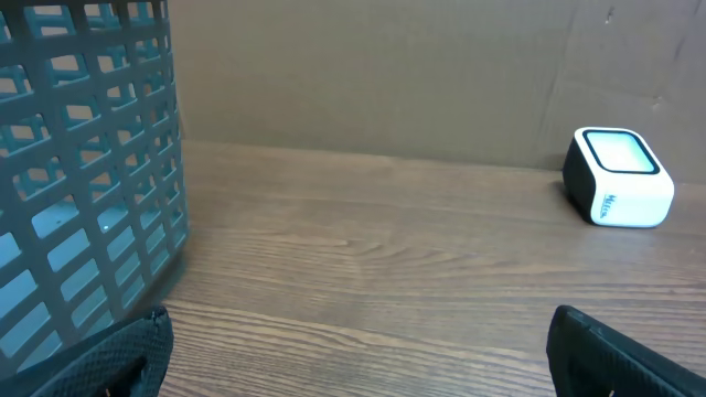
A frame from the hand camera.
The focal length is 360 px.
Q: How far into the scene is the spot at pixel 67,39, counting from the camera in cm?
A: 18
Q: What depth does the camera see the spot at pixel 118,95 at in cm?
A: 23
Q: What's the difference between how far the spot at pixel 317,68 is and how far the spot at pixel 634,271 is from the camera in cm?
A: 23
